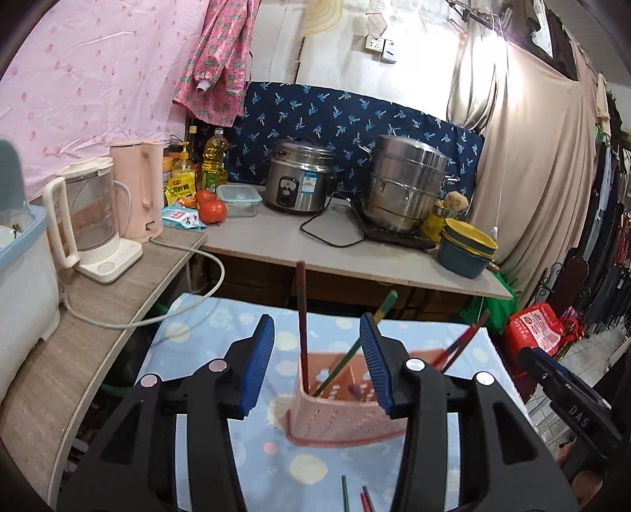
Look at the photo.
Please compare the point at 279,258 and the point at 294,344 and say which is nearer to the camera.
the point at 294,344

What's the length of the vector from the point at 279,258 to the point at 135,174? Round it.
about 41 centimeters

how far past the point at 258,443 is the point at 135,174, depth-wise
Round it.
about 15 centimeters

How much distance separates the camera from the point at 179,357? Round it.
about 33 centimeters

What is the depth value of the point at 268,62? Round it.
about 89 centimeters

